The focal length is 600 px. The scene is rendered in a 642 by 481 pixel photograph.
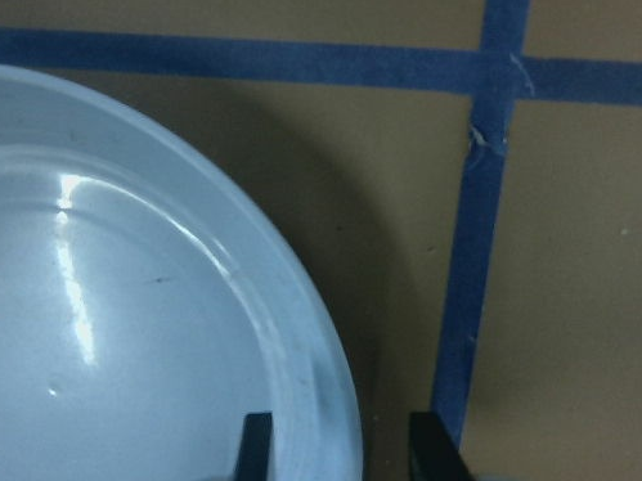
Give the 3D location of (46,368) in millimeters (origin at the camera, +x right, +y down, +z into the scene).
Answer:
(-86, 40, 185)

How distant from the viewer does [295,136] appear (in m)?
0.155

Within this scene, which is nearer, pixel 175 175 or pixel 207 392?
pixel 175 175

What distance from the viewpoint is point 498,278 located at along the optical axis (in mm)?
158

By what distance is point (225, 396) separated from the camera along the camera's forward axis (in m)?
0.177

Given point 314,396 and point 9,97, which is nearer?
point 9,97

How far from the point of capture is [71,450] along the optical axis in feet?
0.630

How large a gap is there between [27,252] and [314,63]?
0.100 m

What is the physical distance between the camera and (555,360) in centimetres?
16.2

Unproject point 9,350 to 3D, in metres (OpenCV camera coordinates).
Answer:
(-0.098, 0.035, 0.185)

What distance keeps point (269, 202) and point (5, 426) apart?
119 millimetres

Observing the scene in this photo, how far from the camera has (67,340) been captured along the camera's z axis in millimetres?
181

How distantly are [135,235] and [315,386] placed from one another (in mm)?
65

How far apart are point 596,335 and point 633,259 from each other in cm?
2.2

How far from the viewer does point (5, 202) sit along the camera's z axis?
0.551 ft

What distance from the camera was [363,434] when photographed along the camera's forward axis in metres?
0.178

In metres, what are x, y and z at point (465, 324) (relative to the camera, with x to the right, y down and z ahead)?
(0.039, 0.023, 0.163)

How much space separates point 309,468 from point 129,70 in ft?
0.398

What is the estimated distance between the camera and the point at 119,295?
0.174m

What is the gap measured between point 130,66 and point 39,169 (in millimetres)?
38
